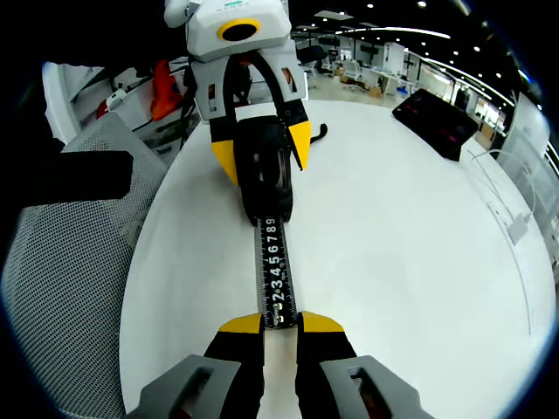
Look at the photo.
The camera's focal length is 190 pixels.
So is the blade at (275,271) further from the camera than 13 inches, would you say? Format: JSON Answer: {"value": false}
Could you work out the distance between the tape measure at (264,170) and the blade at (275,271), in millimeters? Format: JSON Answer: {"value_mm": 82}
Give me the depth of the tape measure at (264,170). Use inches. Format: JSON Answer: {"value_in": 5.8}
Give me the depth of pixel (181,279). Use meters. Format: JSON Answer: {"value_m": 0.151}
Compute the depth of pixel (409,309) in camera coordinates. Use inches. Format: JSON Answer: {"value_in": 4.6}
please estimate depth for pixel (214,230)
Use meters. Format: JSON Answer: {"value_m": 0.184}
